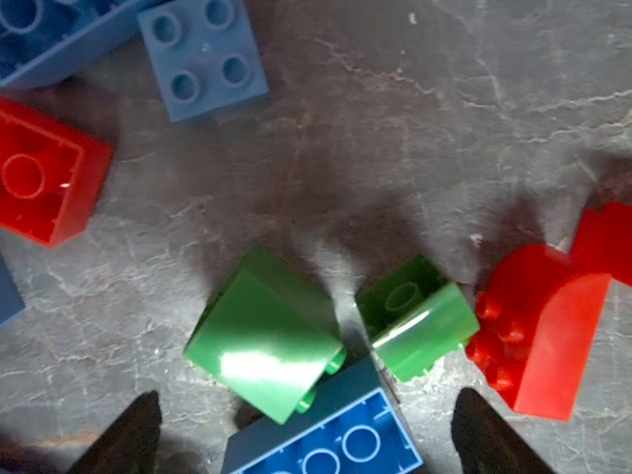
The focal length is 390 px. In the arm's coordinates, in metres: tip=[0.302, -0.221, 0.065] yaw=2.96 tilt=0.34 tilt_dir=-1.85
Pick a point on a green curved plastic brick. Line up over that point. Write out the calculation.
Green curved plastic brick: at (268, 334)
Where the gripper would land: (300, 359)
Gap right in the image ~ -0.009 m
Gap up in the image ~ 0.007 m
Image right, in the arm's axes = (cos(yaw), sin(yaw)) = (cos(2.96), sin(2.96)) = (-0.984, 0.181)
Image up, in the arm's axes = (-sin(yaw), cos(yaw)) = (-0.181, -0.984)
Move = gap right * image right + gap up * image up = -0.009 * (-0.984, 0.181) + 0.007 * (-0.181, -0.984) = (0.008, -0.009) m
Goal = tip + move = (0.302, -0.221) + (0.008, -0.009) = (0.310, -0.230) m
Distance to move = sqrt(0.008**2 + (-0.009)**2) = 0.012 m
Lined up already (within 0.02 m)? 0.012 < 0.02, so yes
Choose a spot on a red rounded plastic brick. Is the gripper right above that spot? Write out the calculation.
Red rounded plastic brick: at (541, 328)
Where the gripper would land: (300, 359)
Gap right in the image ~ 0.075 m
Gap up in the image ~ 0.008 m
Image right, in the arm's axes = (cos(yaw), sin(yaw)) = (cos(2.96), sin(2.96)) = (-0.984, 0.181)
Image up, in the arm's axes = (-sin(yaw), cos(yaw)) = (-0.181, -0.984)
Move = gap right * image right + gap up * image up = 0.075 * (-0.984, 0.181) + 0.008 * (-0.181, -0.984) = (-0.075, 0.006) m
Goal = tip + move = (0.302, -0.221) + (-0.075, 0.006) = (0.227, -0.215) m
Distance to move = sqrt((-0.075)**2 + 0.006**2) = 0.075 m
Lined up (within 0.02 m)? 0.075 >= 0.02, so no
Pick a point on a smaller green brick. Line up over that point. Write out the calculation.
Smaller green brick: at (421, 322)
Where the gripper would land: (300, 359)
Gap right in the image ~ 0.038 m
Gap up in the image ~ 0.009 m
Image right, in the arm's axes = (cos(yaw), sin(yaw)) = (cos(2.96), sin(2.96)) = (-0.984, 0.181)
Image up, in the arm's axes = (-sin(yaw), cos(yaw)) = (-0.181, -0.984)
Move = gap right * image right + gap up * image up = 0.038 * (-0.984, 0.181) + 0.009 * (-0.181, -0.984) = (-0.039, -0.002) m
Goal = tip + move = (0.302, -0.221) + (-0.039, -0.002) = (0.263, -0.223) m
Distance to move = sqrt((-0.039)**2 + (-0.002)**2) = 0.039 m
Lined up already (within 0.02 m)? 0.039 >= 0.02, so no
